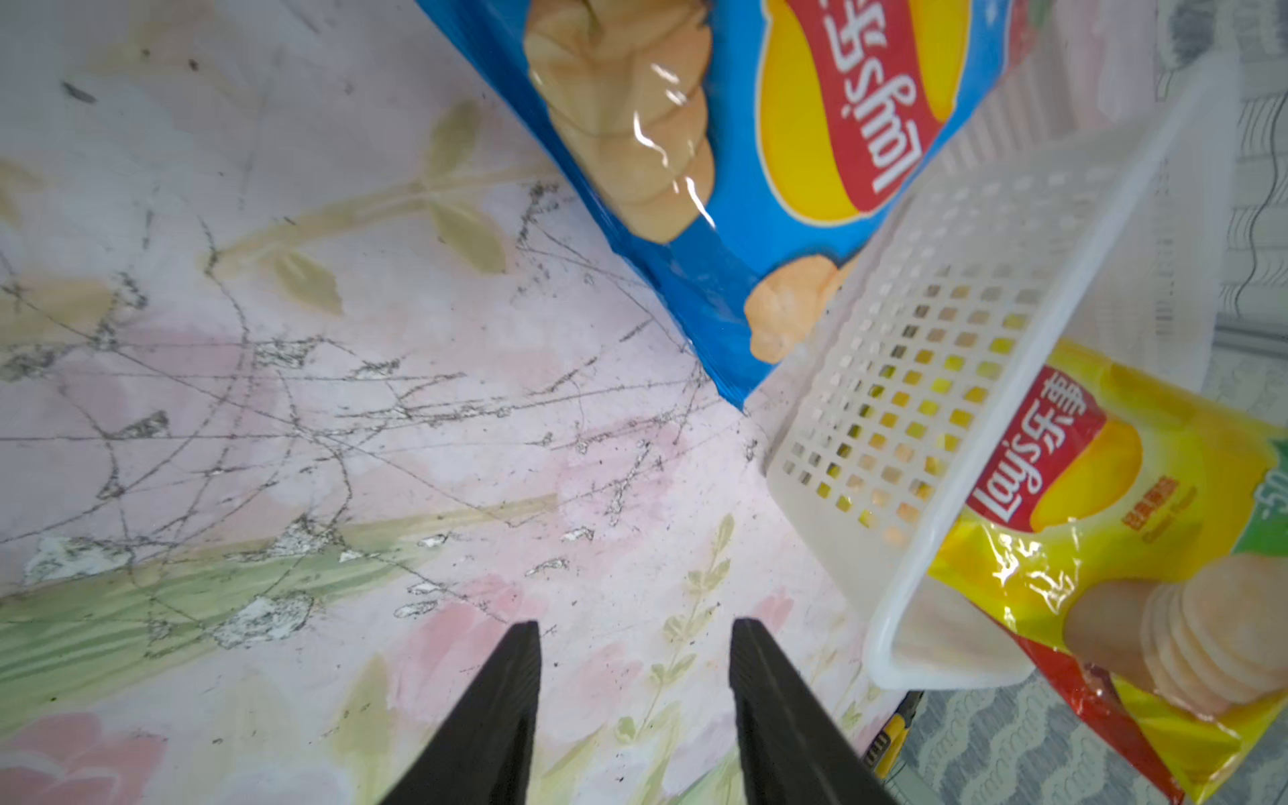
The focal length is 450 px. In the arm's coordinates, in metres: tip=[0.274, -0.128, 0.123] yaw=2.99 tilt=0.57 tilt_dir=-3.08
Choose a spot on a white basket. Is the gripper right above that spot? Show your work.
White basket: pixel (999, 249)
Where the gripper would land: (494, 443)
Offset right in the image ≈ 0.204 m
Offset up in the image ≈ 0.064 m
Image right, in the arm's axes = (cos(yaw), sin(yaw)) = (cos(2.99), sin(2.99)) = (-0.989, 0.151)
Image up, in the arm's axes = (-sin(yaw), cos(yaw)) = (-0.151, -0.989)
Move = offset right · image right + offset up · image up = 0.204 · (-0.989, 0.151) + 0.064 · (-0.151, -0.989) = (-0.211, -0.032) m
Target = tip + move = (0.274, -0.128) + (-0.211, -0.032) = (0.063, -0.160) m
Distance to move = √((-0.211)² + (-0.032)²) = 0.213 m
Lined up (within 0.02 m)? 0.213 ≥ 0.02, so no
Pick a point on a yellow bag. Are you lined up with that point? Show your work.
Yellow bag: pixel (1115, 543)
Where the gripper would land: (494, 443)
Offset right in the image ≈ 0.240 m
Offset up in the image ≈ -0.055 m
Image right, in the arm's axes = (cos(yaw), sin(yaw)) = (cos(2.99), sin(2.99)) = (-0.989, 0.151)
Image up, in the arm's axes = (-sin(yaw), cos(yaw)) = (-0.151, -0.989)
Move = offset right · image right + offset up · image up = 0.240 · (-0.989, 0.151) + (-0.055) · (-0.151, -0.989) = (-0.229, 0.091) m
Target = tip + move = (0.274, -0.128) + (-0.229, 0.091) = (0.045, -0.037) m
Distance to move = √((-0.229)² + 0.091²) = 0.246 m
Lined up (within 0.02 m)? 0.246 ≥ 0.02, so no
